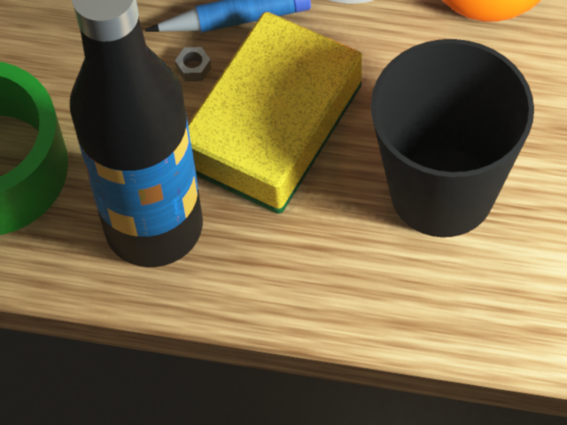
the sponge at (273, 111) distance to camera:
37.4 inches
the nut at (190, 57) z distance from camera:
39.7 inches
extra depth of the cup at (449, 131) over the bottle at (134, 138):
5.5 inches
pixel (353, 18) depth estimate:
40.3 inches
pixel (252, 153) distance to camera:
36.9 inches
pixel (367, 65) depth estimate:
39.6 inches
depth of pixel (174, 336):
36.3 inches
